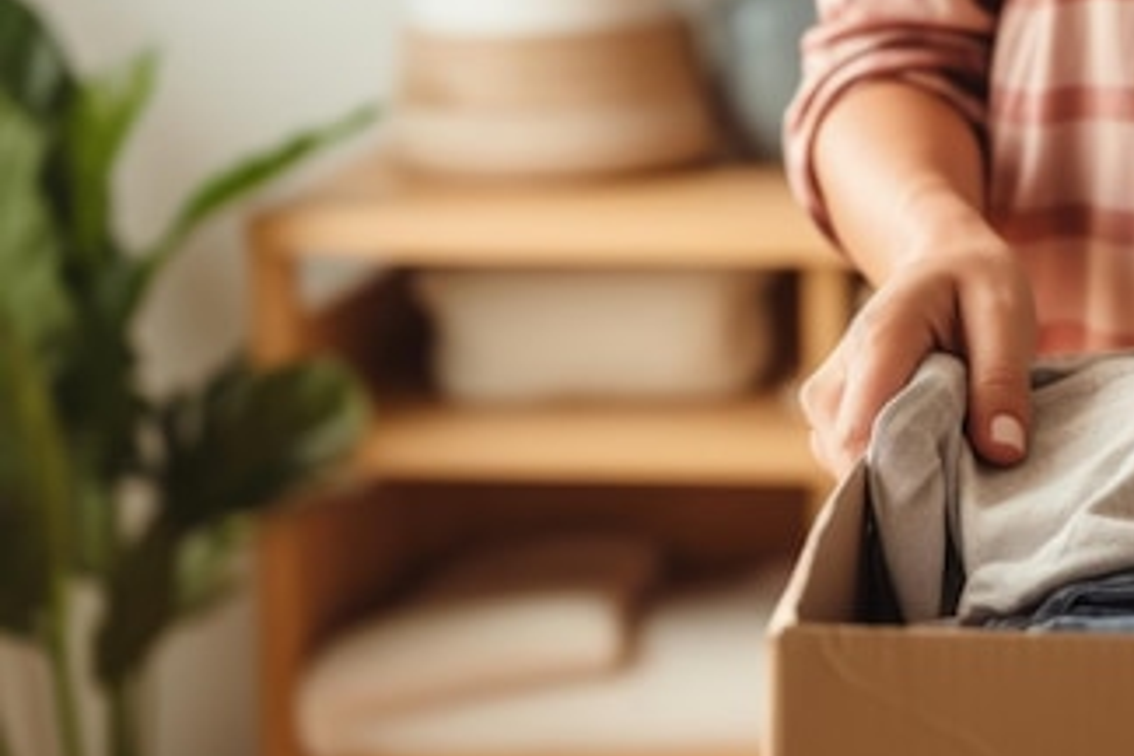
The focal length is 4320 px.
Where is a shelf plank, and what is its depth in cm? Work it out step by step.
Position in the image: (551, 222)
Edges: (257, 222), (810, 222)
Span in pixels = 810 − 257 = 553 px
Actual span ≈ 37.9 cm
Distance = focal length × actual span / span in pixels = 4320 × 37.9 / 553 = 296.1 cm
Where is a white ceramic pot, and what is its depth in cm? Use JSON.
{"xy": [547, 43], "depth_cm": 300.8}
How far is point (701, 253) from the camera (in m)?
2.946
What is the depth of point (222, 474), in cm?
301.6
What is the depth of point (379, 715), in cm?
303.2
